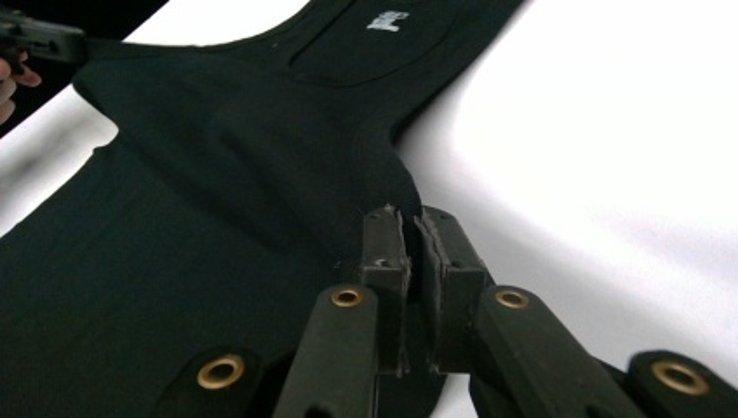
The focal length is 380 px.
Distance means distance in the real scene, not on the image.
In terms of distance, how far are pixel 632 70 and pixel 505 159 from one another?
8.2 centimetres

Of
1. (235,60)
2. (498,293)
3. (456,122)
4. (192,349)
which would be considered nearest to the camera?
(498,293)

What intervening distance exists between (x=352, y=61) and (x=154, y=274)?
18.8cm

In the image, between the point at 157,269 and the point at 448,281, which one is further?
the point at 157,269

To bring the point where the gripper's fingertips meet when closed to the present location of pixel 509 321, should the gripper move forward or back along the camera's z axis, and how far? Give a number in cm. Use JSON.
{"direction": "back", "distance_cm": 5.1}

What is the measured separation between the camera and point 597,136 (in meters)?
0.182

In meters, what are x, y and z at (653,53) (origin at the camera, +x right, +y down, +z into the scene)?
(0.150, -0.082, 0.197)

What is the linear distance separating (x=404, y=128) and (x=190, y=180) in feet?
0.473

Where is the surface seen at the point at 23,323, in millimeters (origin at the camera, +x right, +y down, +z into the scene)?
(-236, 78, 257)

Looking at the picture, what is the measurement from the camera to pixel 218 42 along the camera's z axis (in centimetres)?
39.7

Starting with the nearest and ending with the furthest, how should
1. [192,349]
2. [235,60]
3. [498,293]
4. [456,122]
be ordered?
[498,293] → [192,349] → [456,122] → [235,60]

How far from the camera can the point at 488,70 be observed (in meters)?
0.233

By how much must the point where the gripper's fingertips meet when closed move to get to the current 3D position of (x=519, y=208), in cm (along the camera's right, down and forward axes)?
(6.2, -0.7, 6.4)

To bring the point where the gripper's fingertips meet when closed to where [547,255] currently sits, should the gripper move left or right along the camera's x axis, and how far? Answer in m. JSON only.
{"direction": "right", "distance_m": 0.067}

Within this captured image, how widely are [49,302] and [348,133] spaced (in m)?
0.237

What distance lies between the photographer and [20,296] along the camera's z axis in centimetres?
27.4

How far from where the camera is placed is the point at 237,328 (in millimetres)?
176

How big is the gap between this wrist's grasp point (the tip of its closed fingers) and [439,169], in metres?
0.101

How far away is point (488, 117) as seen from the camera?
0.699 feet

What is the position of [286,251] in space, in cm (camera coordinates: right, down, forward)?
(-4.1, 2.1, 18.7)

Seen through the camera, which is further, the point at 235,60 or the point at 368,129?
the point at 235,60

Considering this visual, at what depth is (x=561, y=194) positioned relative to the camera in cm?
17.3

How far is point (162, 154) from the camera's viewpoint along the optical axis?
0.911ft

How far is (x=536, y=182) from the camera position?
0.181 metres

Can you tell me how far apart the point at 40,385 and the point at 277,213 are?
0.574ft

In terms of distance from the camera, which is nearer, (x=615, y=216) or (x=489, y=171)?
(x=615, y=216)

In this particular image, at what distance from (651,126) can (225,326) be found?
8.73 inches
